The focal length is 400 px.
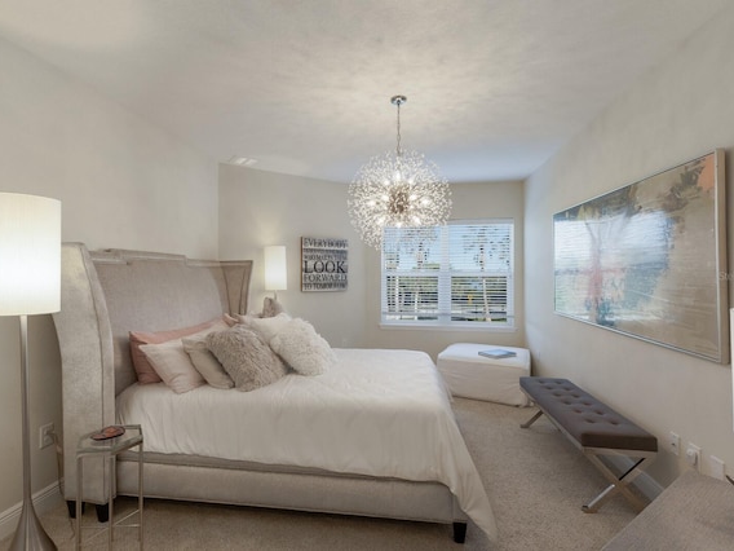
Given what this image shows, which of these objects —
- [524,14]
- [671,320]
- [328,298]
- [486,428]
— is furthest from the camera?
[328,298]

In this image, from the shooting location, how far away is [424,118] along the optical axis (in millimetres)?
3183

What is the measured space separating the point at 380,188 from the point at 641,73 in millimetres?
1798

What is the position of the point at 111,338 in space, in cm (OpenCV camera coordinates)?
(-146, 36, 222)

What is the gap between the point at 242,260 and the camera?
14.1 ft

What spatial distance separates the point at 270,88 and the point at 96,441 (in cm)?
230

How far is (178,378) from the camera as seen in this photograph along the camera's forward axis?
7.75 ft

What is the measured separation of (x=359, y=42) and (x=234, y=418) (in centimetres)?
218

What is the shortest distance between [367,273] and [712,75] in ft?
13.7

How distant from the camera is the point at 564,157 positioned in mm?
3909

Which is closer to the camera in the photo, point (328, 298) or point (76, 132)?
point (76, 132)

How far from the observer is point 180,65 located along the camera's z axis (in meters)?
2.35

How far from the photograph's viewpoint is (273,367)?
2.57 meters

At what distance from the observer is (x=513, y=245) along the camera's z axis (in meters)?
5.49

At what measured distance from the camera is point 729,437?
192 cm

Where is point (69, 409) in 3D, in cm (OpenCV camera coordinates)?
(-169, 76, 220)

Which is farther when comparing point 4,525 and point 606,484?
point 606,484

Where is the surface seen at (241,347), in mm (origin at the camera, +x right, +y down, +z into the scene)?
(-800, 453, 2486)

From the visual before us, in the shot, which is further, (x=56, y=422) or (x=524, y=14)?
(x=56, y=422)

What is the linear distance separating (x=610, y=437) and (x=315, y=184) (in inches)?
163

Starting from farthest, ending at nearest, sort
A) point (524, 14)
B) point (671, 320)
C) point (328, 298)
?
point (328, 298) > point (671, 320) > point (524, 14)

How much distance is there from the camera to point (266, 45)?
2.16 metres

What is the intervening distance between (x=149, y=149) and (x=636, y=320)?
12.6 ft
